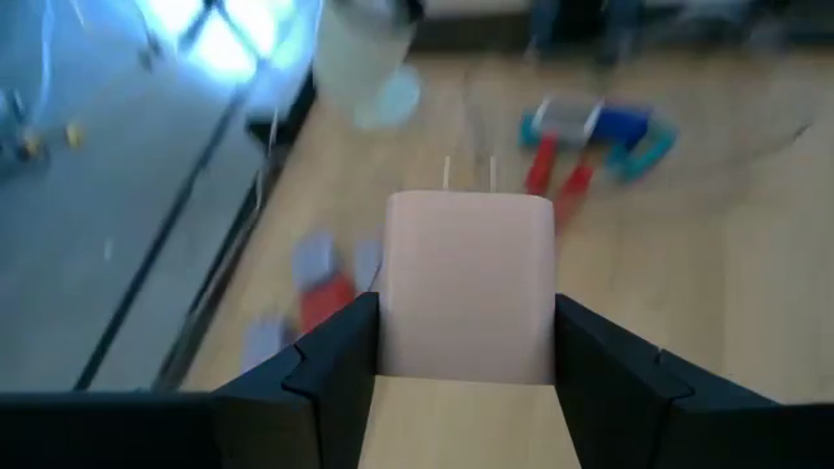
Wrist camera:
Input: How wide should I open the fingers to get around the pale pink block?
A: 81 mm
B: 42 mm
C: 22 mm
D: 11 mm
Output: B
